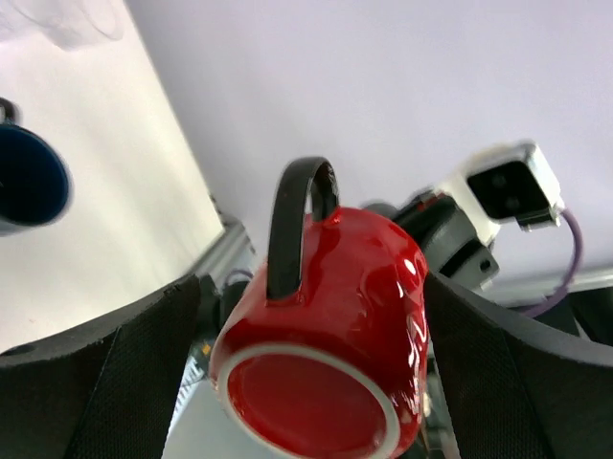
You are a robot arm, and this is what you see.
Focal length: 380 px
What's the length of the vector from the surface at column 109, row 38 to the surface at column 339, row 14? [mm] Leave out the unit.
374
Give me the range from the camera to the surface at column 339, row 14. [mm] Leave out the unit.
643
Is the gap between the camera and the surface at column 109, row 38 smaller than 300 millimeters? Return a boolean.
False
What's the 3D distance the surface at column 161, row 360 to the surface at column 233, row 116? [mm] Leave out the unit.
709
